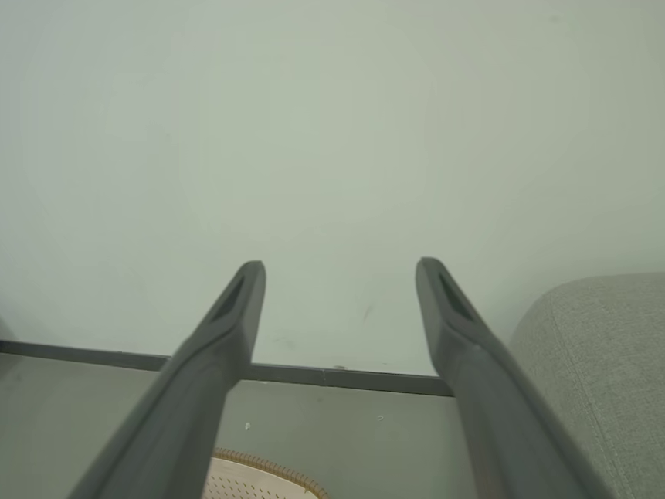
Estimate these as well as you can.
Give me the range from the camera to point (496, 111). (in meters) Roughly 0.445m.
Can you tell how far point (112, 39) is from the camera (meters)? Roughly 0.505m.
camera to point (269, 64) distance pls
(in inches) Roughly 18.8in.
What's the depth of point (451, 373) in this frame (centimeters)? Roughly 8.4cm.
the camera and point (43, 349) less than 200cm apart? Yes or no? Yes.
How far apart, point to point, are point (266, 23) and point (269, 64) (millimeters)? Roughly 45mm.
